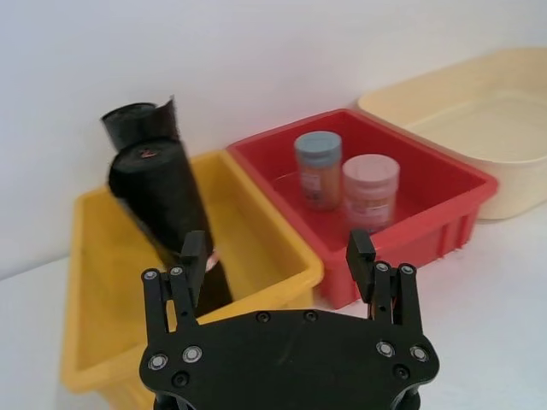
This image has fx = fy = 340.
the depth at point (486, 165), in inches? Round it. around 13 inches
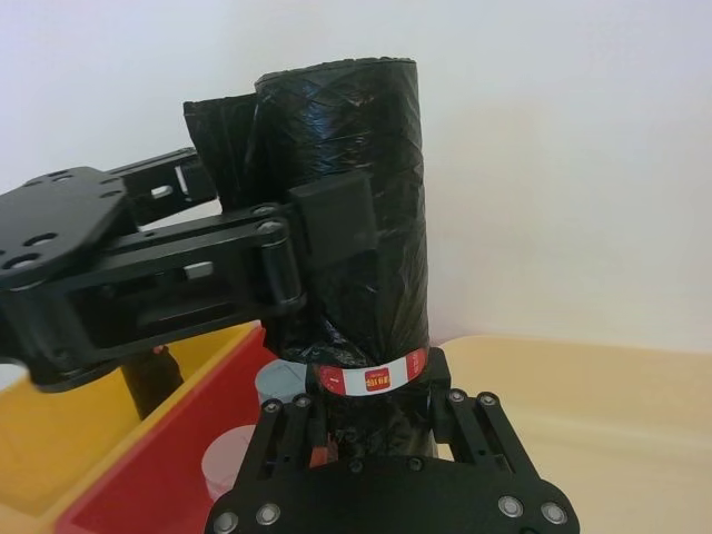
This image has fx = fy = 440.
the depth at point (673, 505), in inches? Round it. around 12 inches
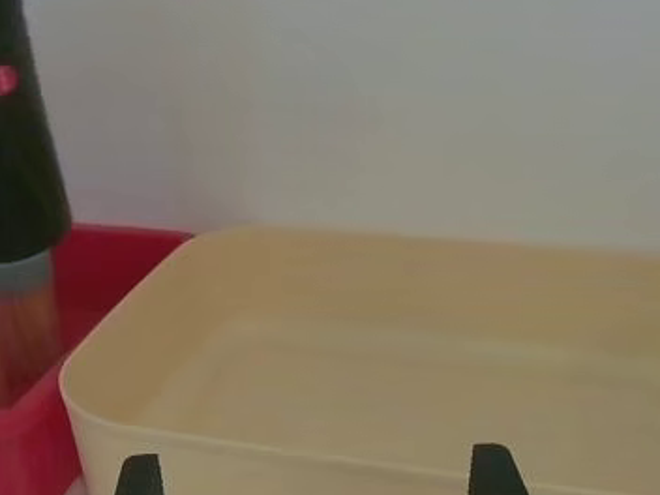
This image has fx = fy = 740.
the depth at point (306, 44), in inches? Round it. around 19 inches
